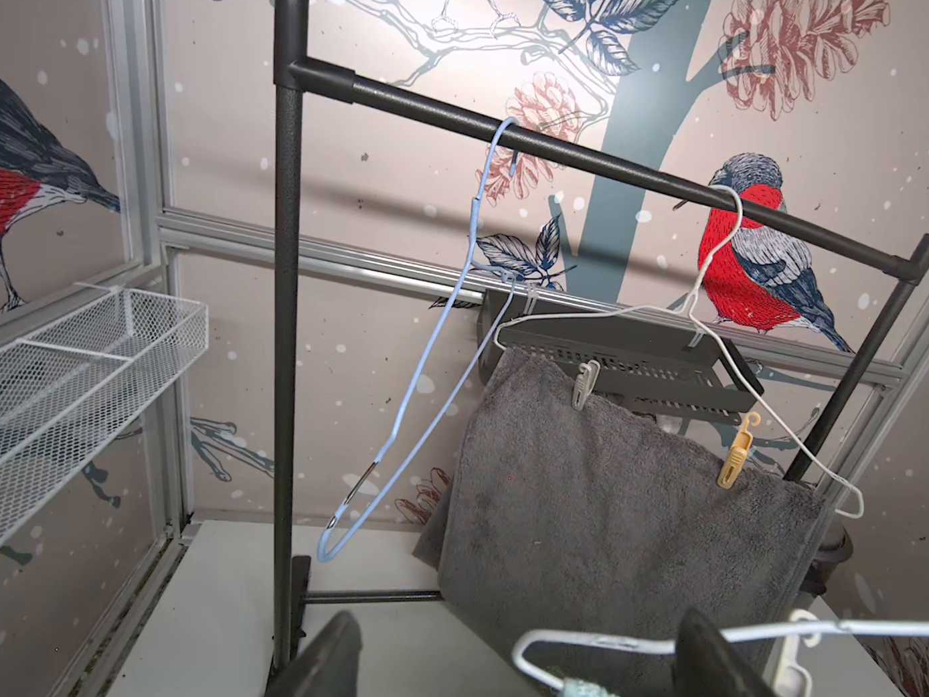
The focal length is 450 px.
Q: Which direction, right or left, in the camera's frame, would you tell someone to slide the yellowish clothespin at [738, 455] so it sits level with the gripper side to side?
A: Left.
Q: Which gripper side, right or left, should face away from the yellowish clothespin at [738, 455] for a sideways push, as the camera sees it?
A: Left.
